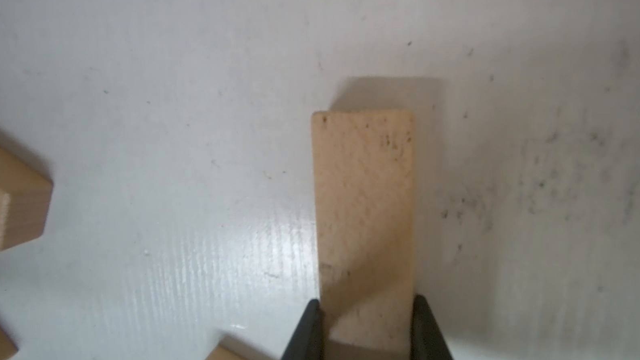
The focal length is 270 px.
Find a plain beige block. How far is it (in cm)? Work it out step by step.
Location: (380, 273)
Opposite edges: (318, 256), (413, 256)
Span in pixels = 413 - 318 = 95 px
Real span ≈ 2.8 cm
Depth = focal length × real span / span in pixels = 270 × 2.8 / 95 = 8.0 cm
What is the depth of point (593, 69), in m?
0.078
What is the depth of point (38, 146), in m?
0.113
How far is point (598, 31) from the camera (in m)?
0.076
